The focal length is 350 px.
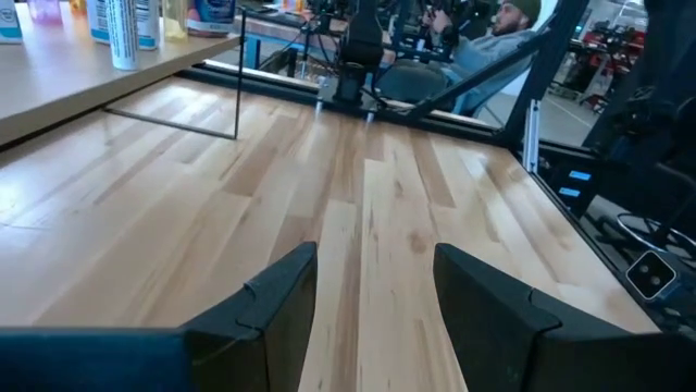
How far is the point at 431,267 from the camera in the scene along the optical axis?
374mm

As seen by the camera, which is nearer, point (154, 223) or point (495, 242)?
point (154, 223)

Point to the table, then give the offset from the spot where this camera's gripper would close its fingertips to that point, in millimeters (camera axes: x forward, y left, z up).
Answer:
[370, 207], offset (339, -15, 8)

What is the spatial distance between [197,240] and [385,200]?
23.8 centimetres

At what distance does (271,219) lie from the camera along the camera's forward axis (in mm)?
385

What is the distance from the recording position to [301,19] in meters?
1.780

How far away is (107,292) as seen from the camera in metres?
0.267

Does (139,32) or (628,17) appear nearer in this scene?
(139,32)

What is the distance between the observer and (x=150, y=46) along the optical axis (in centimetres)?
31.0

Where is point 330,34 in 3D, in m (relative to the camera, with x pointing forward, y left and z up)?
(1.661, 0.096, 0.779)

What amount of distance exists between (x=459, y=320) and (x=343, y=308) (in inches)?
8.90

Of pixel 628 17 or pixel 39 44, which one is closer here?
pixel 39 44

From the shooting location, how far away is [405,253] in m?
0.385

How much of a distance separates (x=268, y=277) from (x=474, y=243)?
38.9cm

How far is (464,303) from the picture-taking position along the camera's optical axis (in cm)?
8.5

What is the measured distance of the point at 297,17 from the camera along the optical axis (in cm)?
178.9

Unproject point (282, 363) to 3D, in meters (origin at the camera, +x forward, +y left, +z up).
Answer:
(0.067, 0.013, -0.031)

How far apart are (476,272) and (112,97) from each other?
258 mm
